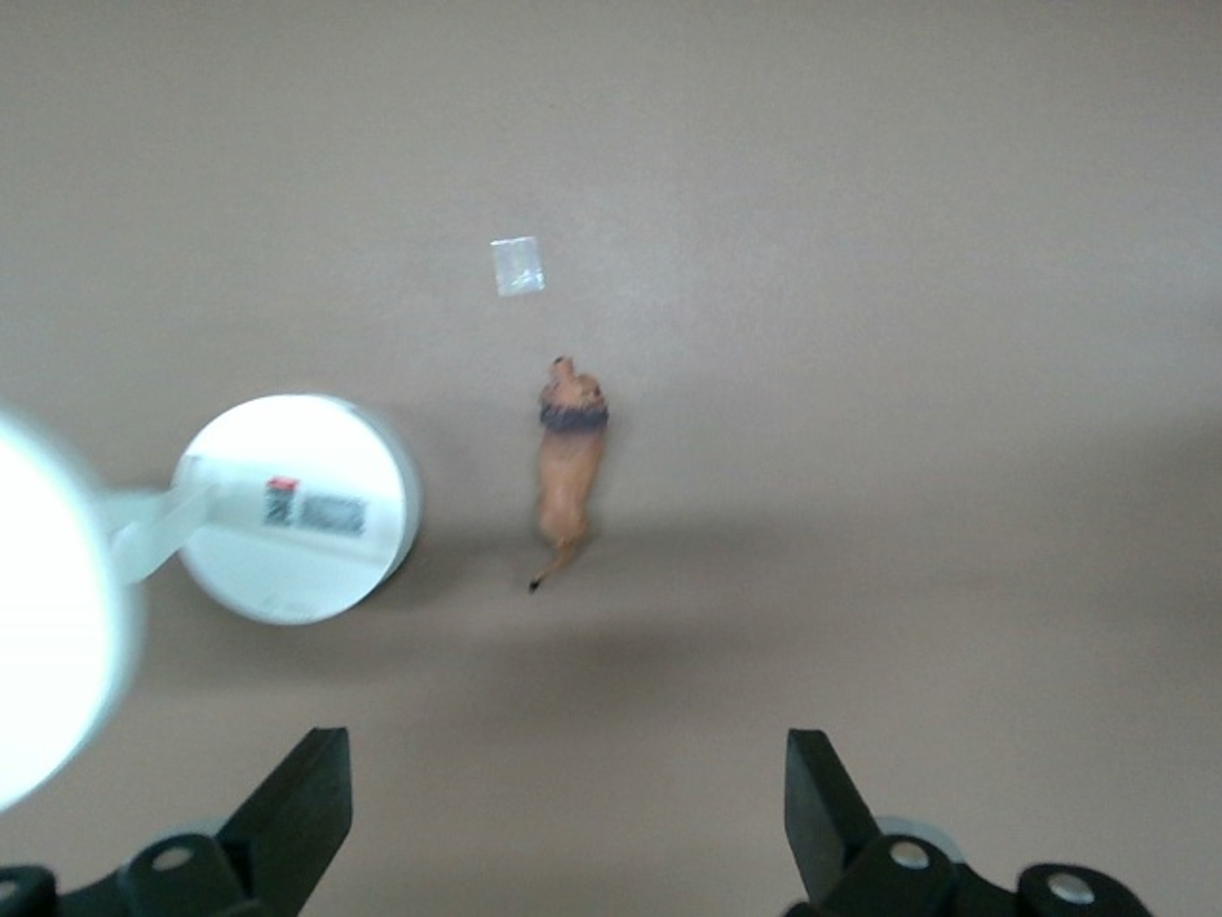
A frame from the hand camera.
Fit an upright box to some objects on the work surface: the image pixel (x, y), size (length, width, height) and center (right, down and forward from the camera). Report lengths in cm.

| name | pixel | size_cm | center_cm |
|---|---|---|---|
| brown lion figurine | [573, 407] | [11.3, 3.1, 7.3] | [-2.1, 0.9, 37.7] |

